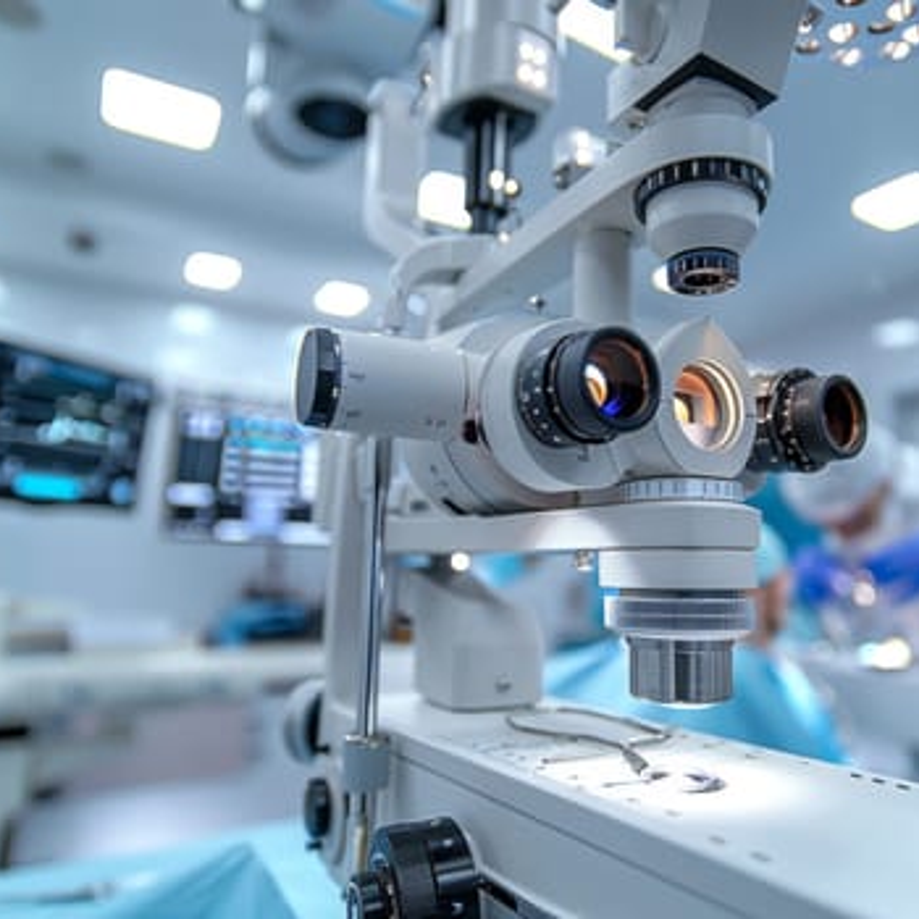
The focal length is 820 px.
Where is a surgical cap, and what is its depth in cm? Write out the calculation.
Pixel: (841, 481)
Opposite edges: (794, 510), (899, 447)
Span in pixels = √((899 − 794)² + (510 − 447)²) = 122 px
Physical span ≈ 15.7 cm
Distance = focal length × physical span ÷ span in pixels = 820 × 15.7 ÷ 122 = 105.5 cm
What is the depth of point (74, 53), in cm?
54.6
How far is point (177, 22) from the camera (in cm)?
52.1
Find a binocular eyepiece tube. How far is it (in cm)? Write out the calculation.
Pixel: (804, 421)
Opposite edges: (757, 434), (865, 405)
Span in pixels = √((865 − 757)² + (434 − 405)²) = 112 px
Physical span ≈ 5.5 cm
Distance = focal length × physical span ÷ span in pixels = 820 × 5.5 ÷ 112 = 40.3 cm
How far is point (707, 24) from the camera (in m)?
0.364
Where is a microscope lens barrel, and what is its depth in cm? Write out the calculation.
Pixel: (379, 384)
Opposite edges: (298, 371), (463, 397)
Span in pixels = √((463 − 298)² + (397 − 371)²) = 167 px
Physical span ≈ 8.0 cm
Distance = focal length × physical span ÷ span in pixels = 820 × 8.0 ÷ 167 = 39.3 cm
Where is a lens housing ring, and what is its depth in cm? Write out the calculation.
Pixel: (589, 387)
Opposite edges: (518, 408), (657, 368)
Span in pixels = √((657 − 518)² + (408 − 368)²) = 145 px
Physical span ≈ 6.4 cm
Distance = focal length × physical span ÷ span in pixels = 820 × 6.4 ÷ 145 = 36.2 cm
